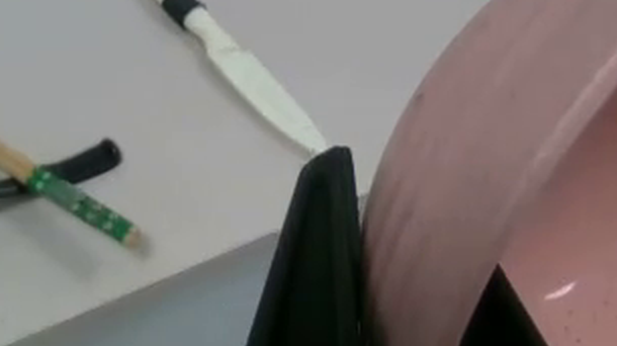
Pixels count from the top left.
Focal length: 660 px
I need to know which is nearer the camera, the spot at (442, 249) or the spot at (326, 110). The spot at (442, 249)
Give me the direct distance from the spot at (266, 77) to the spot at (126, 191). 12.3 cm
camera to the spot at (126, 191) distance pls 39.1 cm
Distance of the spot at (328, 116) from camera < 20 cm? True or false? False
